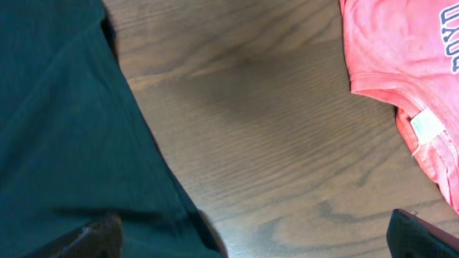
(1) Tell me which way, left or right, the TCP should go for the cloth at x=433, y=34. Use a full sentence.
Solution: To line up with the cloth at x=433, y=34, the gripper must shift right.
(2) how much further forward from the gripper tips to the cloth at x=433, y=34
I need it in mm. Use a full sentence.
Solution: To be level with the cloth at x=433, y=34, the gripper must still advance 285 mm.
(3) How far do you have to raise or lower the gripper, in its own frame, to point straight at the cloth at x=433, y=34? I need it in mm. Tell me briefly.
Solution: Shift 45 mm up.
